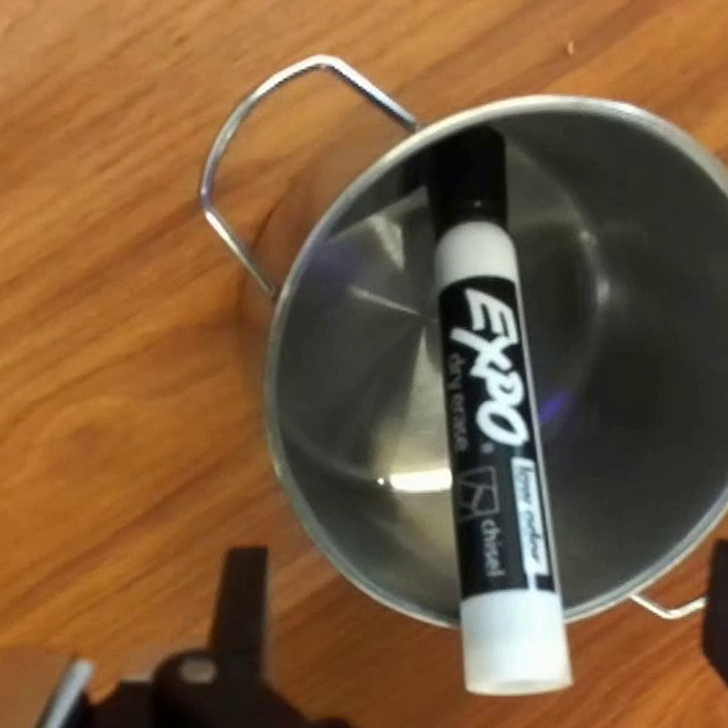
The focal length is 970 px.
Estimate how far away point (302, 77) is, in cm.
20.4
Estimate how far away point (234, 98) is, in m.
0.203
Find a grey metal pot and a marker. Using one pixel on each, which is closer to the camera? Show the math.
Grey metal pot: at (656, 314), depth ≈ 20.3 cm
Marker: at (504, 529), depth ≈ 16.6 cm
Comparison: 16.6 < 20.3
Closer: marker
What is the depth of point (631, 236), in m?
0.201
